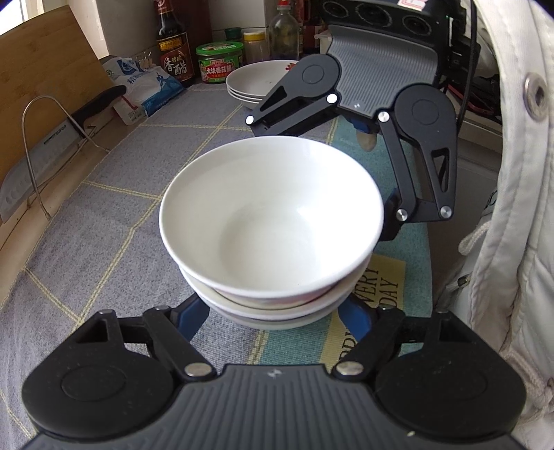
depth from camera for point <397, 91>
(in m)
0.133 m
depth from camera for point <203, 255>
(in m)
0.131 m
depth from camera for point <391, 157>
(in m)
0.139 m
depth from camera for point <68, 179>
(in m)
0.302 m
